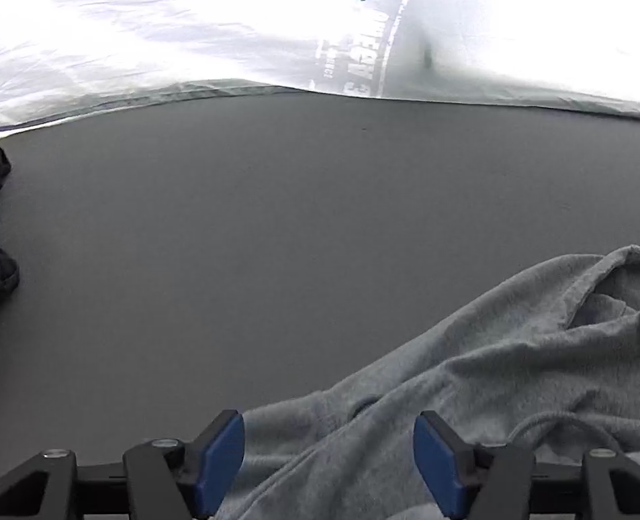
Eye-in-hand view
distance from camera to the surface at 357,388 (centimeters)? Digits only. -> 30.4
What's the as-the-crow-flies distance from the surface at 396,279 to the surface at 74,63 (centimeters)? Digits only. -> 51.0
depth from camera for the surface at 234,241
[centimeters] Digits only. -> 41.9
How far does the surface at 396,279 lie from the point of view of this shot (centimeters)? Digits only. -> 37.6
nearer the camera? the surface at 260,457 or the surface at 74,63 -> surface at 260,457
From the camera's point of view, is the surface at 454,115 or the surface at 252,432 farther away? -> surface at 454,115
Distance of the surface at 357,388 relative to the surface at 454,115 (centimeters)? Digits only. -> 36.6
